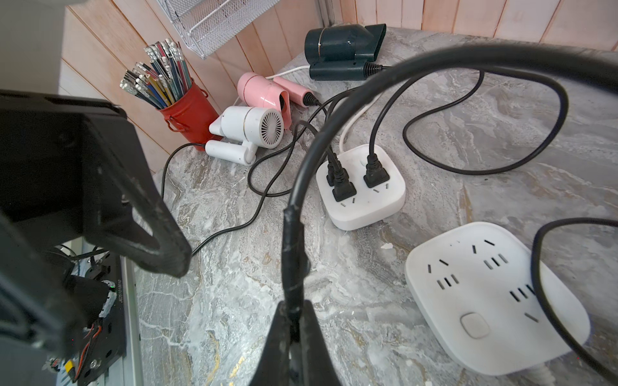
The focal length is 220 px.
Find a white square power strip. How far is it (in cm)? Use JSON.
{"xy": [378, 201], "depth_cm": 24.6}
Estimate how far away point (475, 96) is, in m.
0.308
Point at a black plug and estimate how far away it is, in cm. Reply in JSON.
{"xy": [376, 176], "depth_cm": 25.0}
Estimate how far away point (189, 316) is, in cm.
29.5
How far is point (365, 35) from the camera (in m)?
0.409
